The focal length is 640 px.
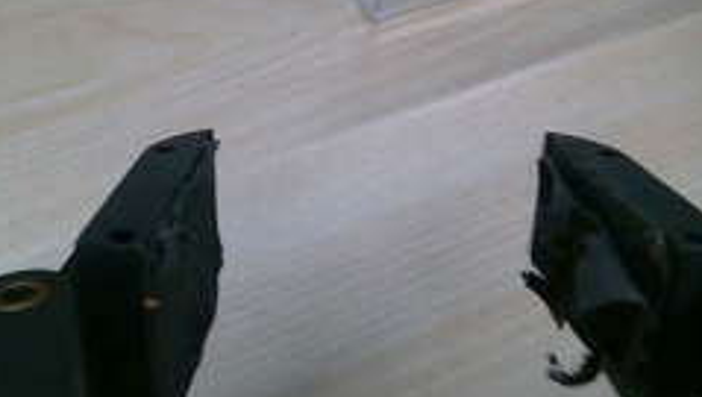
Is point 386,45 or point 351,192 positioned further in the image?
point 386,45

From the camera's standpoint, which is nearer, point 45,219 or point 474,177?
point 45,219

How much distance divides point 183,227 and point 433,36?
0.13 meters

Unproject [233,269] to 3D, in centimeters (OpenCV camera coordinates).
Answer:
(-2.7, 1.6, 14.9)

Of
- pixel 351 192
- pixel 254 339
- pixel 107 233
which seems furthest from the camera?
pixel 351 192

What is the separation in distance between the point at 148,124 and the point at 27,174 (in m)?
0.03

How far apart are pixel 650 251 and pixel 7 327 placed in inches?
2.80

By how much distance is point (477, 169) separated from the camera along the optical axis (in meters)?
0.17

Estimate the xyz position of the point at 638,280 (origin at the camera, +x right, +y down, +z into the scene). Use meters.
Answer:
(0.035, 0.010, 0.080)

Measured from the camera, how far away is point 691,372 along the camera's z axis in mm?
78

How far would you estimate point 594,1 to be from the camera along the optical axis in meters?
0.21

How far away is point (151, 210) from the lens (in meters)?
0.08

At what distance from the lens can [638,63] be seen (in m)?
0.20

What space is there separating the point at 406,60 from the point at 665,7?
9.5 cm

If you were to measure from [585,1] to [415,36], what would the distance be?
63mm

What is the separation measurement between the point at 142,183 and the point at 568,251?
2.44 inches

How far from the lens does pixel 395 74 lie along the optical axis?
0.18 m

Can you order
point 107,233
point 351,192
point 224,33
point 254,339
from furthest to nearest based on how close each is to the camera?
1. point 224,33
2. point 351,192
3. point 254,339
4. point 107,233

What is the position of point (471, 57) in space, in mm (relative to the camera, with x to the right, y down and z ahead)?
(36, -43, 191)

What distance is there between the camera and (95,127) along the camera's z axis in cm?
16.3

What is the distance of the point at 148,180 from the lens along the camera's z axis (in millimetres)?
84

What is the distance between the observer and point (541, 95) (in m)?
0.19

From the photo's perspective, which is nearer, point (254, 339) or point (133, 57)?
point (254, 339)
